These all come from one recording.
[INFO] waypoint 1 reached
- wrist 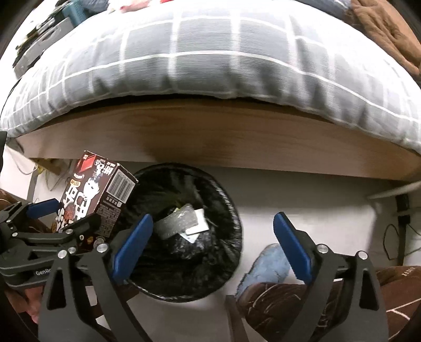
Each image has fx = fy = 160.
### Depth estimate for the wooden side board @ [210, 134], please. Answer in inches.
around 8.6in

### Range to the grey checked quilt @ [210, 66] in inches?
around 4.1in

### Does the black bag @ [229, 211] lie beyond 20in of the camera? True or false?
false

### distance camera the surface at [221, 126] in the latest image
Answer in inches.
around 8.0in

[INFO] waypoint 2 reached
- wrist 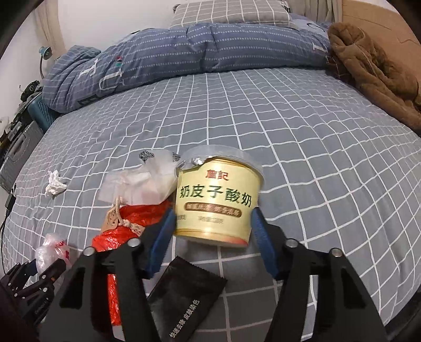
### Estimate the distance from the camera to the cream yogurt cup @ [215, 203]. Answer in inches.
around 4.4in

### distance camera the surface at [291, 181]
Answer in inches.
around 7.7in

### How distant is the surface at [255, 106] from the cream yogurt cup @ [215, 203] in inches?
around 11.7in

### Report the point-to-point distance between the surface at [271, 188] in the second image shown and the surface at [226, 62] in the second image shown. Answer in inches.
around 21.9in

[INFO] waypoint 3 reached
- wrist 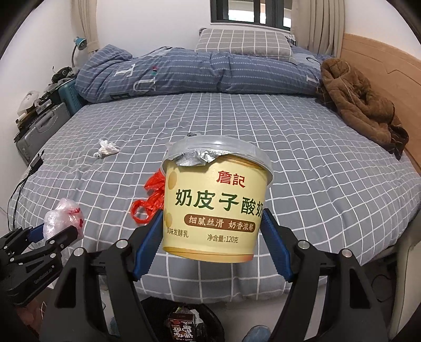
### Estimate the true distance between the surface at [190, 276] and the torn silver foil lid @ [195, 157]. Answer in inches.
around 8.0in

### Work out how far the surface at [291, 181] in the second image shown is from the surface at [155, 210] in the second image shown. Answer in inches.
around 6.7in

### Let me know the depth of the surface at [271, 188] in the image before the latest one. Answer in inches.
around 7.6in

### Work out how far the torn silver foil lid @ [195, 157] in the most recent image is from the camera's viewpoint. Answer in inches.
around 3.6in

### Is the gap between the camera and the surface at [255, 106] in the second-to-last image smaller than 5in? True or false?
false

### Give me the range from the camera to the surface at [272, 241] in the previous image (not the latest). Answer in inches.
around 3.0in

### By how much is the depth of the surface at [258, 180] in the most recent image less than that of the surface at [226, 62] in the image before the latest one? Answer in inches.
16.7in

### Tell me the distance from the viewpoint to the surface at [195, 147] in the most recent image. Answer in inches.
around 3.7in

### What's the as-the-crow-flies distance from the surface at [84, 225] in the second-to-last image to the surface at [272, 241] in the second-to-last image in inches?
around 10.3in

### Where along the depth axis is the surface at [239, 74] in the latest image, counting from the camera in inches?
around 28.1in

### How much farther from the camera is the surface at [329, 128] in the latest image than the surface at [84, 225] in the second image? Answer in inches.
13.2in

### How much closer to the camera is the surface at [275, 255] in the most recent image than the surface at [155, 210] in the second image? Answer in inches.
3.5in

